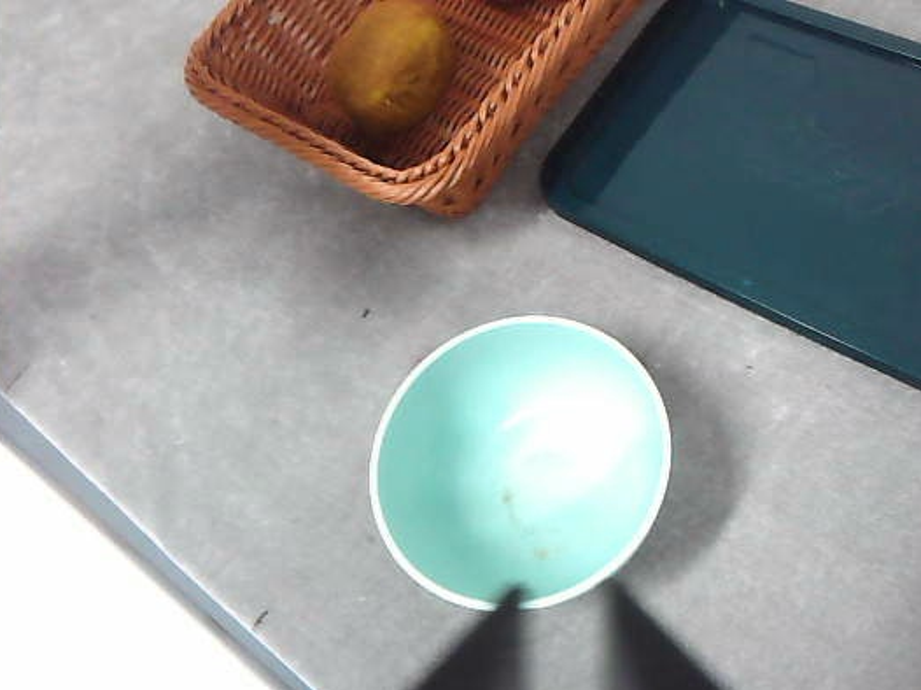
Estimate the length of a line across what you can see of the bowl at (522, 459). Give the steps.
Actual size ≈ 12.0 cm
Edges: (372, 463), (669, 463)
Size in pixels = 669 - 372 = 297 px
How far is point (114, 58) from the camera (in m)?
0.54
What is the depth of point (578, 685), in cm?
32.1
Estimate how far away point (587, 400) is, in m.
0.36
